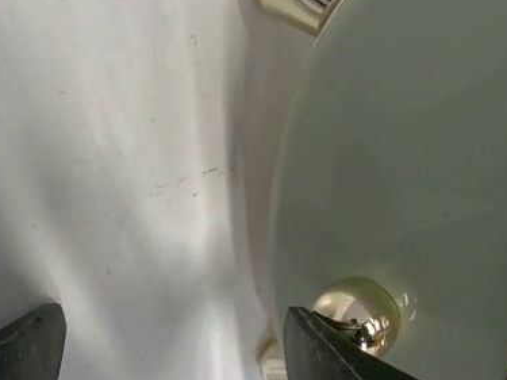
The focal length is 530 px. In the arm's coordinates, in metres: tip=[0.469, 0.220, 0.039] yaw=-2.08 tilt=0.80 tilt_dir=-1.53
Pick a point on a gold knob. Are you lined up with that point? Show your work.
Gold knob: at (358, 315)
Going straight down, the gripper lands at: (128, 287)
Gap right in the image ≈ 0.022 m
Gap up in the image ≈ 0.014 m (measured in the arm's xy plane; from this camera angle, the point appears below the landing spot)
Image right, in the arm's axes = (cos(yaw), sin(yaw)) = (cos(-2.08), sin(-2.08)) = (-0.487, -0.873)
Image up, in the arm's axes = (-sin(yaw), cos(yaw)) = (0.873, -0.487)
Move = gap right × image right + gap up × image up = 0.022 × (-0.487, -0.873) + 0.014 × (0.873, -0.487) = (0.002, -0.026) m
Goal = tip + move = (0.469, 0.220) + (0.002, -0.026) = (0.471, 0.194) m
Length of the move = √(0.002² + (-0.026)²) = 0.026 m
Lined up (within 0.02 m)? 0.026 ≥ 0.02, so no
